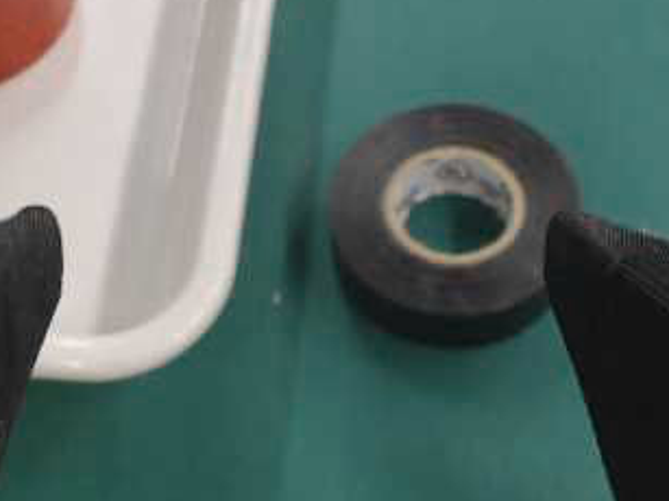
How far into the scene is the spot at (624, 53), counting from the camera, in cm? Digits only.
41.5

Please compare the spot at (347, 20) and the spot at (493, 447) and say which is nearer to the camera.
spot at (493, 447)

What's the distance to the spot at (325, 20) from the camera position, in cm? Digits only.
42.3

